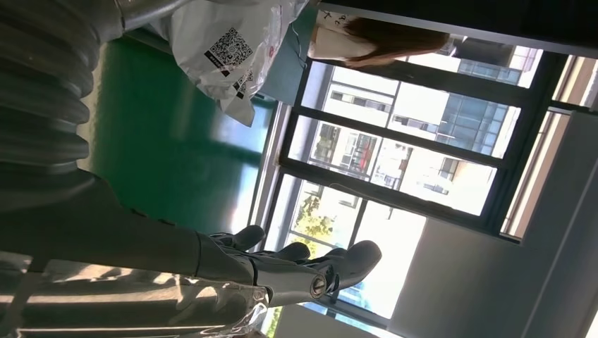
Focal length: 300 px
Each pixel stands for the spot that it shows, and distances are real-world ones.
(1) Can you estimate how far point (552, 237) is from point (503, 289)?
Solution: The 3D distance between point (503, 289) and point (552, 237) comes to 0.53m.
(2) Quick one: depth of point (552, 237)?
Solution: From the lens, point (552, 237) is about 2.25m away.
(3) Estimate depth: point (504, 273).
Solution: The distance between the lens and point (504, 273) is 2.36m.
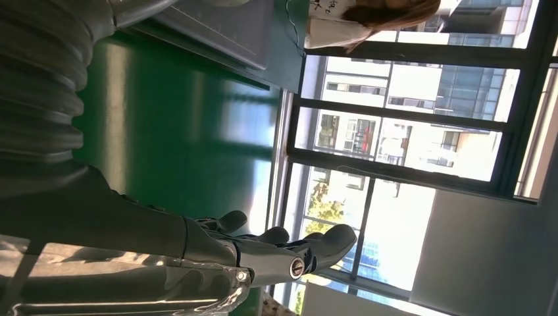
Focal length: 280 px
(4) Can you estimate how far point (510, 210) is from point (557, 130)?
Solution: The 3D distance between point (557, 130) and point (510, 210) comes to 0.70m.
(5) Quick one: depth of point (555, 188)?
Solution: From the lens, point (555, 188) is about 2.12m away.
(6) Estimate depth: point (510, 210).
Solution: The distance between the lens and point (510, 210) is 2.24m.
